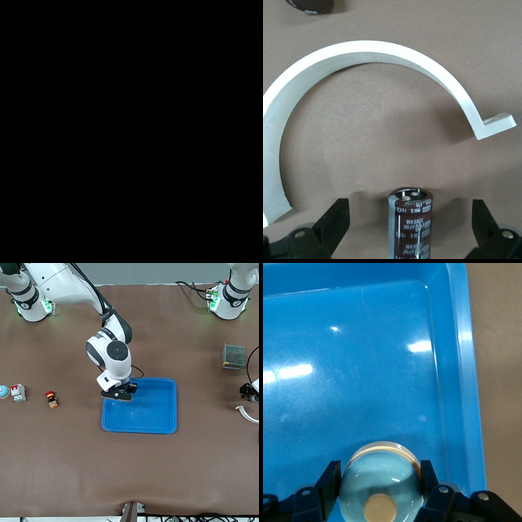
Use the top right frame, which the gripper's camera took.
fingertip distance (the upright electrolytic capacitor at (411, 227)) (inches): 1.4
